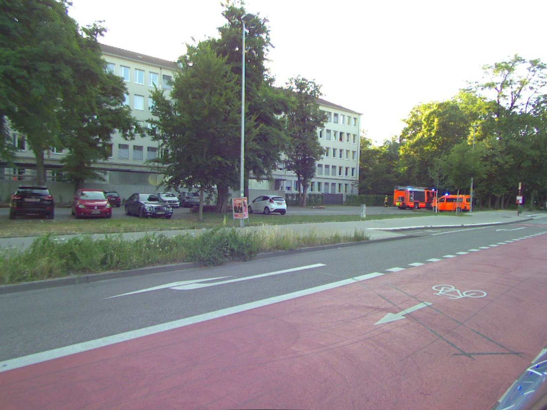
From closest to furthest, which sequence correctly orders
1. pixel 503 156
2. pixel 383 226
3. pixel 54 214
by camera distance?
pixel 383 226 < pixel 54 214 < pixel 503 156

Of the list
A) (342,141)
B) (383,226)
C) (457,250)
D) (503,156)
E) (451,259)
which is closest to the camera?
(451,259)

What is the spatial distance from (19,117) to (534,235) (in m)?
22.6

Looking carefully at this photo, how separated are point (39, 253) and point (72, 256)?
565 millimetres

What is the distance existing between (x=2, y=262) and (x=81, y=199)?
13393 mm

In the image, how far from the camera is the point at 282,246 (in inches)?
386

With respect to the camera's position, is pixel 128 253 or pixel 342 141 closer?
pixel 128 253

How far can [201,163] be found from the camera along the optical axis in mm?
16504

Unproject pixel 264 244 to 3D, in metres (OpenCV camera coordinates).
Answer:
(-0.24, 1.07, 9.54)

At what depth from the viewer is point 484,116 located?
5106cm

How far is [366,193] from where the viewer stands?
184 feet

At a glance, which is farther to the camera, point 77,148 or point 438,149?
point 438,149

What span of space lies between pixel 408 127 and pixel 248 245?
70180mm

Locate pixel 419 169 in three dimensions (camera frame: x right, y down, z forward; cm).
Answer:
(2643, -615, 6210)

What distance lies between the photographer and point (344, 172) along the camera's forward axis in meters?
66.2

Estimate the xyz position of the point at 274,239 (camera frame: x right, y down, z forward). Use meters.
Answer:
(0.01, 0.98, 9.91)

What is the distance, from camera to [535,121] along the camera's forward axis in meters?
46.7

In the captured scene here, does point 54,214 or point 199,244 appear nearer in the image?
point 199,244

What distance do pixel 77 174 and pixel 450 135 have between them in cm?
5475

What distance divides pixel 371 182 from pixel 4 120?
180 ft

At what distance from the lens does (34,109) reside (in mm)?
12568

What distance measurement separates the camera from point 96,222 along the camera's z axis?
15013mm

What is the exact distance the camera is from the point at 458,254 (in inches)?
383
